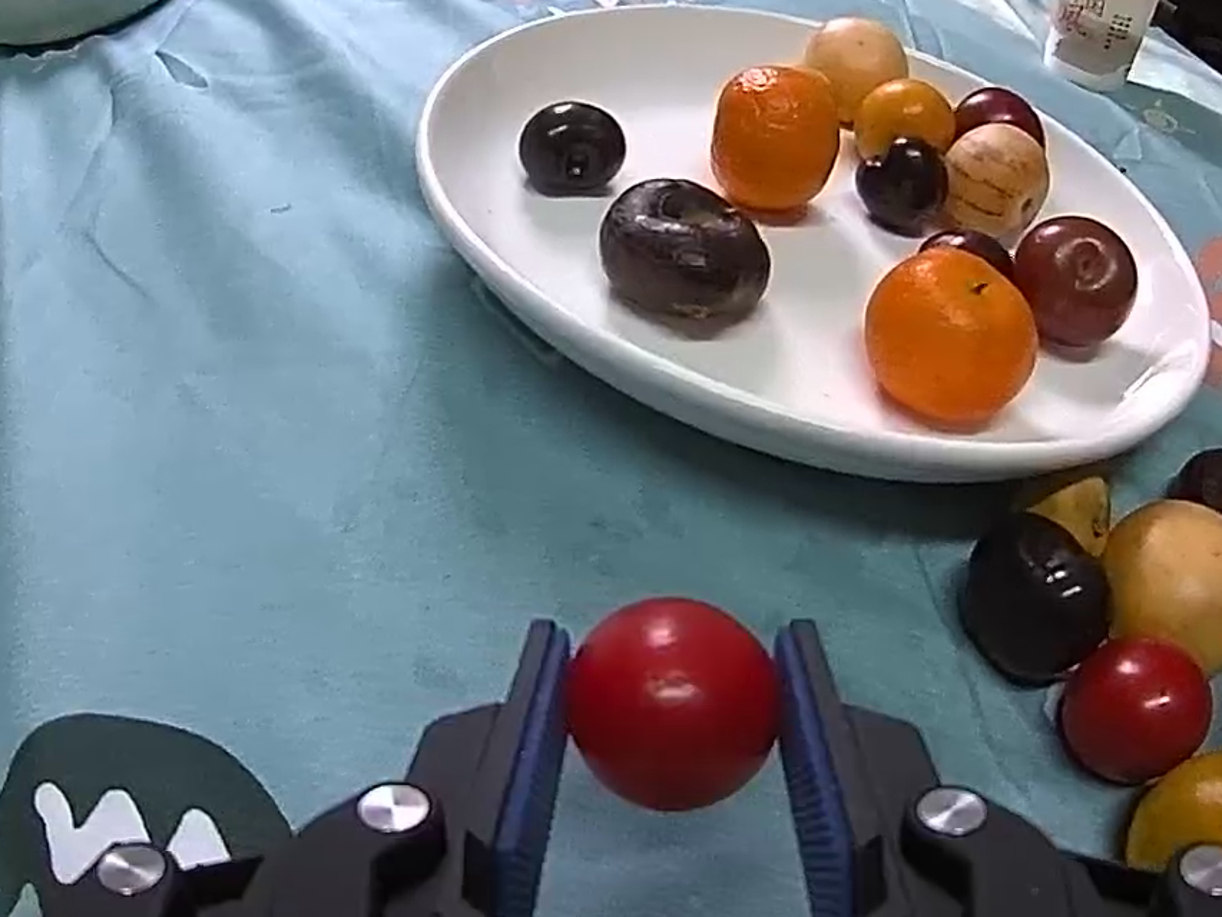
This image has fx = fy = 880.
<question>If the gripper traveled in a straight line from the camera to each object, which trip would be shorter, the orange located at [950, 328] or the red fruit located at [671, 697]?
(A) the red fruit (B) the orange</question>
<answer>(A)</answer>
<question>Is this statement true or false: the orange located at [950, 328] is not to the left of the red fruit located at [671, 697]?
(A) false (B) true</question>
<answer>(B)</answer>
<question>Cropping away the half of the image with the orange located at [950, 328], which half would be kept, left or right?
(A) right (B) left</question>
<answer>(B)</answer>
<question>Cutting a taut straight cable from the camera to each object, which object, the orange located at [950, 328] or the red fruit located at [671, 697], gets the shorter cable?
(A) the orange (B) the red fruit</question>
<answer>(B)</answer>
